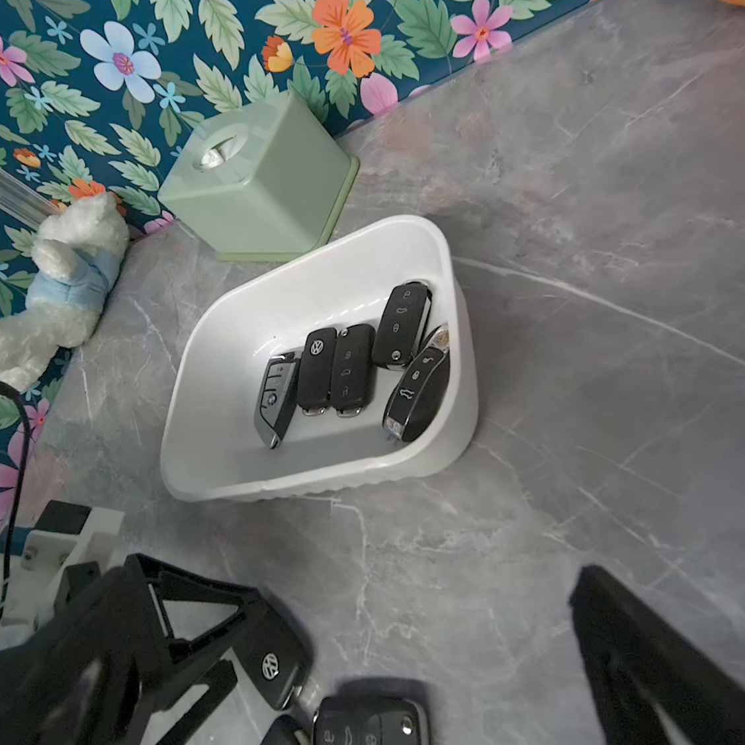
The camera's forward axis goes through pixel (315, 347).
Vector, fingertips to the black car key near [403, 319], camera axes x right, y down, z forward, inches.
1.8, -2.5, 8.9
